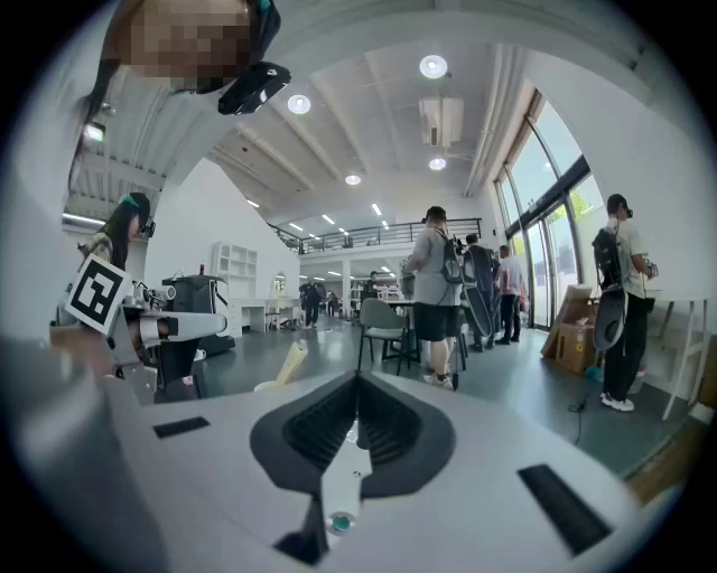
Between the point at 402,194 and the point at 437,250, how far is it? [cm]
637.8
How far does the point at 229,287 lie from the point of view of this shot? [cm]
293.7
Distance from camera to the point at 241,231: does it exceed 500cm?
no
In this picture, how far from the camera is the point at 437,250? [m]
1.314
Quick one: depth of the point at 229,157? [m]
4.339
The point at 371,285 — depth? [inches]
184.6
